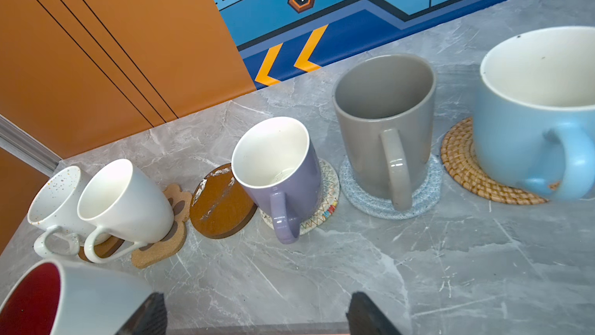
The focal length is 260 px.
<question>Say how the jaws should travel, in their own frame, to arrive at the grey cup near [382, 96]. In inches, please.</question>
<answer>For the jaws to reach the grey cup near [382, 96], they need to travel 4.9in right, 0.8in up and 7.6in forward.</answer>
<question>How much farther forward along the approach axis is the brown disc coaster near [221, 211] than the fingertips, in inches?</question>
<answer>The remaining forward travel before the fingers are even with the brown disc coaster near [221, 211] is 8.9in.</answer>
<question>wrist view, how much up or down to line the jaws with the light blue cup near [561, 88], in inches?</question>
<answer>Seen from the wrist camera, the light blue cup near [561, 88] sits off the gripper axis vertically, at 1.5in up.</answer>
<question>Quick check: fingertips to the light blue cup near [561, 88], along the approach axis, how far, in inches?</question>
<answer>To be level with the light blue cup near [561, 88], the gripper must still advance 5.7in.</answer>
<question>By how much, and which way, is the brown disc coaster near [221, 211] off to the side of the gripper, in inches?</question>
<answer>The left/right gap between the gripper fingers and the brown disc coaster near [221, 211] measures 2.0in left.</answer>
<question>What side-to-side motion aligns the claw with the light blue cup near [561, 88], in inches?</question>
<answer>Relative to the jaws, the side-to-side position of the light blue cup near [561, 88] is 9.6in right.</answer>
<question>Along the approach axis, how far is the lavender cup near [268, 142] ahead of the jaws, in inches?</question>
<answer>In the gripper's forward direction, the gap from the tips to the lavender cup near [268, 142] measures 8.8in.</answer>
<question>Do we move right or left to line up with the lavender cup near [268, 142]?</question>
<answer>To center on the lavender cup near [268, 142], the arm must translate right.</answer>
